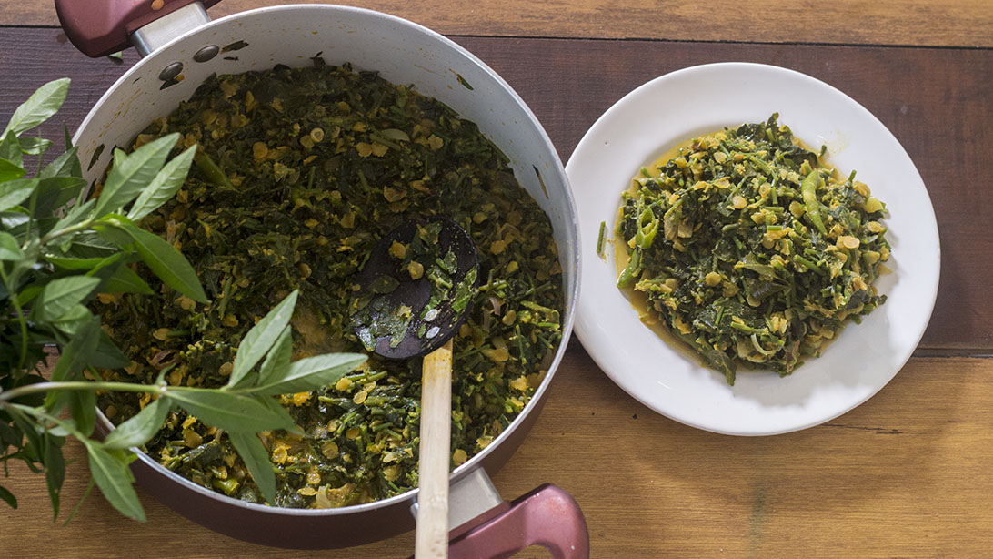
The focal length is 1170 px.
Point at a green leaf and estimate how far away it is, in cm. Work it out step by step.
Position in the image: (229, 410)
Edge pixels: (164, 394), (293, 425)
Size in the image = sqrt((293 - 164)^2 + (425 - 394)^2) = 133 px
Physical size ≈ 5.4 cm
Depth = focal length * physical size / size in the image = 1170 * 5.4 / 133 = 47.5 cm
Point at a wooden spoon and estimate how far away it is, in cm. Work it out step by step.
Position in the image: (424, 335)
Edge pixels: (416, 222), (433, 556)
Size in the image = sqrt((433 - 416)^2 + (556 - 222)^2) = 334 px
Physical size ≈ 19.8 cm
Depth = focal length * physical size / size in the image = 1170 * 19.8 / 334 = 69.4 cm
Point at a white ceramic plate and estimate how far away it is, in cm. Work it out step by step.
Position in the image: (846, 152)
Edge pixels: (667, 75), (831, 418)
Size in the image = sqrt((831 - 667)^2 + (418 - 75)^2) = 380 px
Physical size ≈ 24.7 cm
Depth = focal length * physical size / size in the image = 1170 * 24.7 / 380 = 76.0 cm
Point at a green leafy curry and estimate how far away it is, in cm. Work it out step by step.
Position in the image: (316, 240)
Edge pixels: (328, 503), (333, 66)
Size in the image = sqrt((333 - 328)^2 + (503 - 66)^2) = 437 px
Physical size ≈ 26.1 cm
Depth = focal length * physical size / size in the image = 1170 * 26.1 / 437 = 69.9 cm
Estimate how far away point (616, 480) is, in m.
0.76
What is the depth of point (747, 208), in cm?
72.3
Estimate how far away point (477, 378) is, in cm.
68.5
